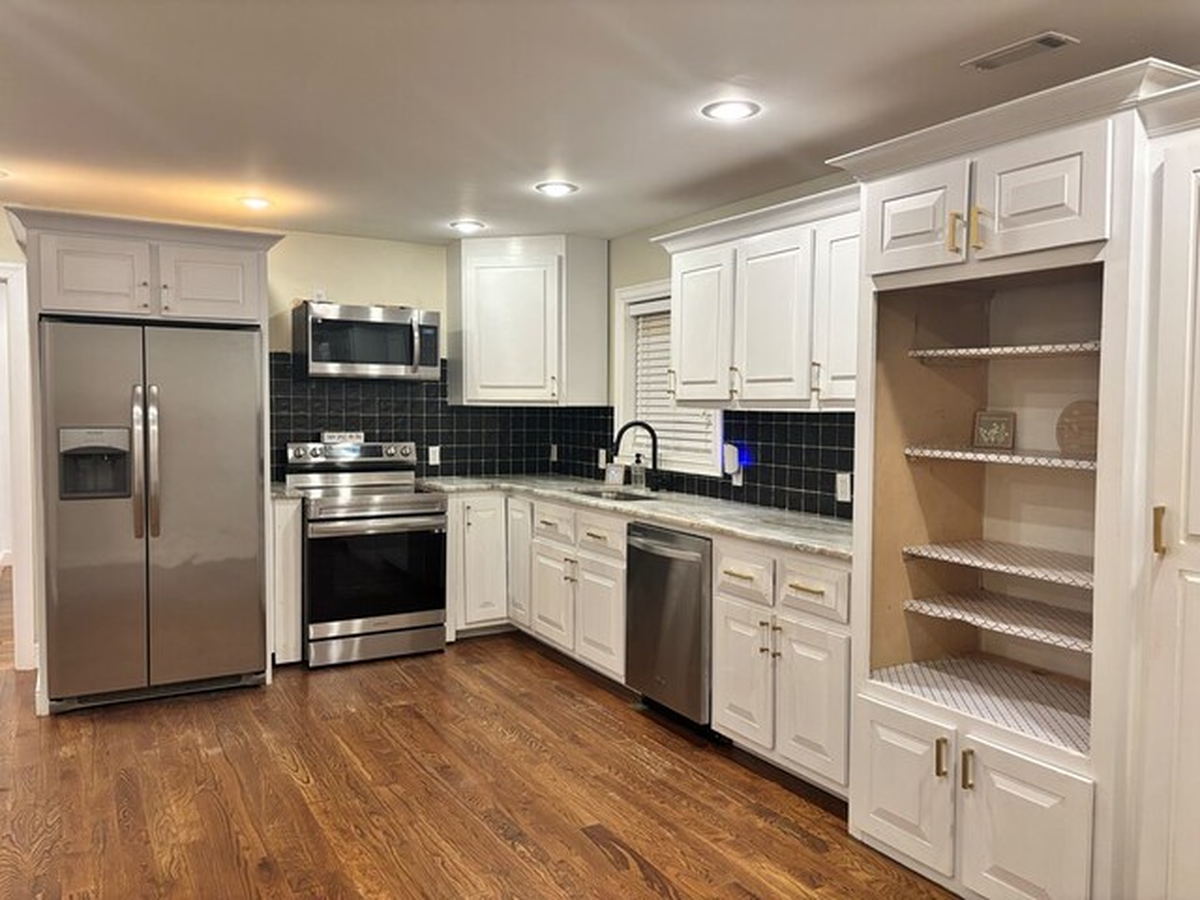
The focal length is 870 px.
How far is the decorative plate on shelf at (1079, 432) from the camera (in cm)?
255.1
